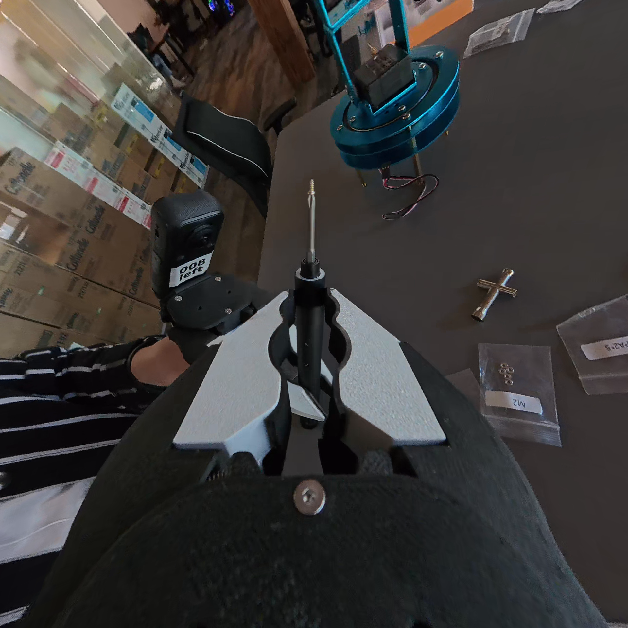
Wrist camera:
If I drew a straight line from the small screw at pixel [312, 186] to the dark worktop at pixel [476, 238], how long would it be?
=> 16.8 centimeters
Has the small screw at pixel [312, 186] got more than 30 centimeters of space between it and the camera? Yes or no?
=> No
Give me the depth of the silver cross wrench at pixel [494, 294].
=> 19.9 centimeters
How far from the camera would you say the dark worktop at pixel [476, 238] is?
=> 23.0 centimeters
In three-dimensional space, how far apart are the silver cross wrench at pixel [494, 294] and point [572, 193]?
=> 10.4 centimeters
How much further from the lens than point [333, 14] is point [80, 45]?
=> 207.0 centimeters
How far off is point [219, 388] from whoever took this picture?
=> 7.8 centimeters
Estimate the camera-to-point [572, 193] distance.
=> 20.7 centimeters
